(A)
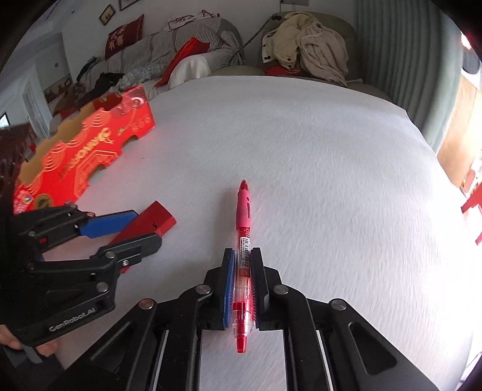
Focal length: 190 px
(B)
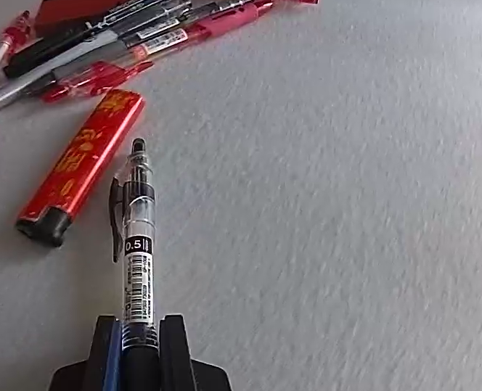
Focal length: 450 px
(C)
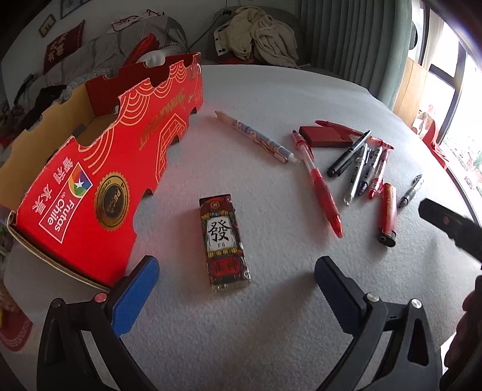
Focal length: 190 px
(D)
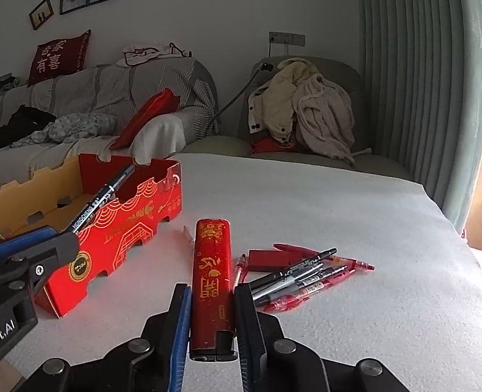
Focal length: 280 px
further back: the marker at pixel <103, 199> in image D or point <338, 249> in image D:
Point <338, 249> in image D.
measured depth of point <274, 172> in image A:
19.1 cm.
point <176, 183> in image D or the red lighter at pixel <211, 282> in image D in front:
The red lighter at pixel <211, 282> in image D.
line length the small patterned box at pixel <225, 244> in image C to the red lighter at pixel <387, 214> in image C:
14.8 cm.
